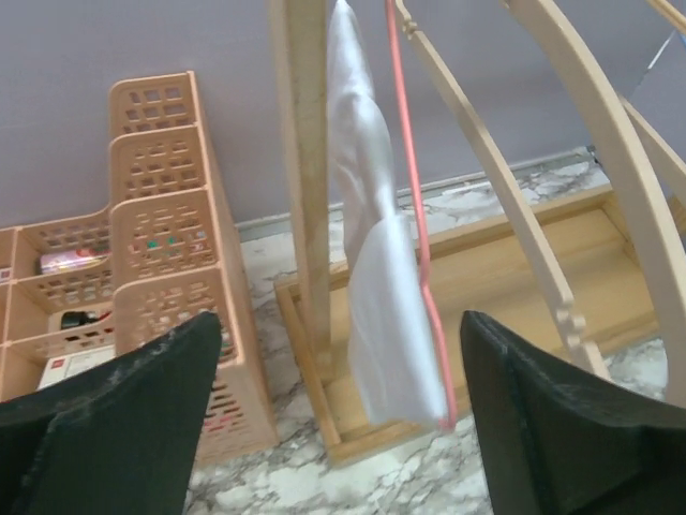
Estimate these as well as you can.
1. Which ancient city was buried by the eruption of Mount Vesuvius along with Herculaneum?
Pompeii
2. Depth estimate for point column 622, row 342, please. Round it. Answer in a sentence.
From the lens, point column 622, row 342 is about 23 in away.
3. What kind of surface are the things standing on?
They are on a white and grey surface with a marble pattern.
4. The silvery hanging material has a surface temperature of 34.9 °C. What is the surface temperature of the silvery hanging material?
Its surface temperature is 34.9 °C.
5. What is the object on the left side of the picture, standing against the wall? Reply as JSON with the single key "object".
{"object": "peach plastic organiser"}
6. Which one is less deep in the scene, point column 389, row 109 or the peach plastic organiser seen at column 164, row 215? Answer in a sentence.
Comparing point column 389, row 109 with the peach plastic organiser seen at column 164, row 215, the nearer to the camera is the peach plastic organiser seen at column 164, row 215.
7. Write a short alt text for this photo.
A gripper reaches towards a silvery grey cloth and a pink strip hanging from a beige frame, beside a peach storage unit.
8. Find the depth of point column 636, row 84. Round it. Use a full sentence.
The distance from the camera to point column 636, row 84 comes out to 29 in.
